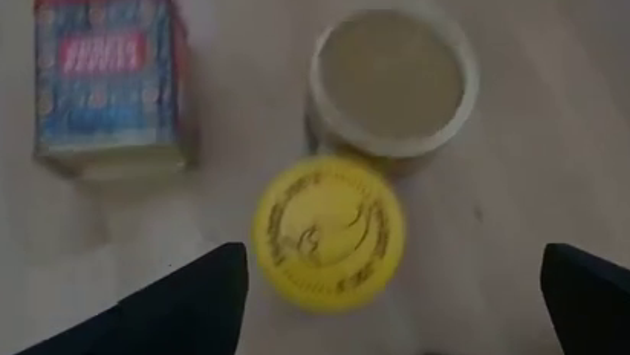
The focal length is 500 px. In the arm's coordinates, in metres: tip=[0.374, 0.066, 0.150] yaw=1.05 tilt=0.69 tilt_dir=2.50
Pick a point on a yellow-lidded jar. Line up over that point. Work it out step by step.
Yellow-lidded jar: at (329, 231)
Going straight down, the gripper lands at: (367, 283)
Gap right in the picture ≈ -0.011 m
Gap up in the picture ≈ 0.015 m
Picture right, in the arm's axes = (cos(yaw), sin(yaw)) = (cos(1.05), sin(1.05)) = (0.498, 0.867)
Picture up, in the arm's axes = (-sin(yaw), cos(yaw)) = (-0.867, 0.498)
Move = gap right × picture right + gap up × picture up = -0.011 × (0.498, 0.867) + 0.015 × (-0.867, 0.498) = (-0.018, -0.002) m
New position = tip + move = (0.374, 0.066) + (-0.018, -0.002) = (0.356, 0.064) m
Distance to move = √((-0.018)² + (-0.002)²) = 0.018 m
Lined up before the move (within 0.02 m)? 0.018 < 0.02, so yes
